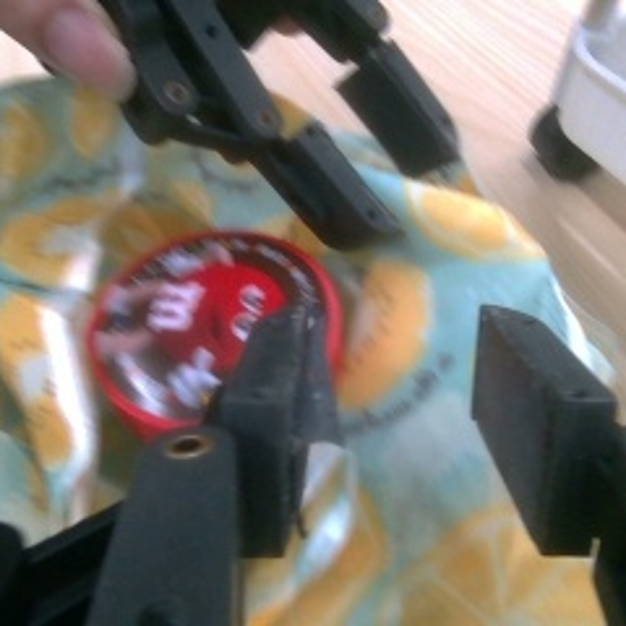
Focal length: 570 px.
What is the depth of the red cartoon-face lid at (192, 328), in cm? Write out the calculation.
Physical size ≈ 6.3 cm
Endpoints: (94, 373), (323, 270)
Size in pixels = √((323 − 94)² + (373 − 270)²) = 251 px
Distance = focal length × physical size / size in pixels = 570 × 6.3 / 251 = 14.3 cm
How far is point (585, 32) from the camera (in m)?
0.231
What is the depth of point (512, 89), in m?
0.336
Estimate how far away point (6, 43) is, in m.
0.363
